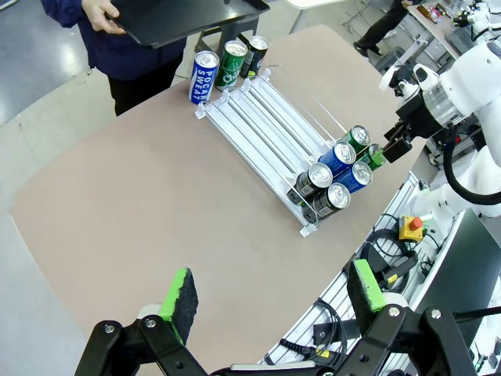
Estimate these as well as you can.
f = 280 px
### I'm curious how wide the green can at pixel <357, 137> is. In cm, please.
roughly 4.9cm

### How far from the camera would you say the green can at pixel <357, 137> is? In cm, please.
roughly 57.3cm

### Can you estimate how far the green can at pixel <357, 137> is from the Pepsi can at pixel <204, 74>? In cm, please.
roughly 35.3cm

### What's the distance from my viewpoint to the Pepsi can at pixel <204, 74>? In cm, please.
roughly 56.3cm

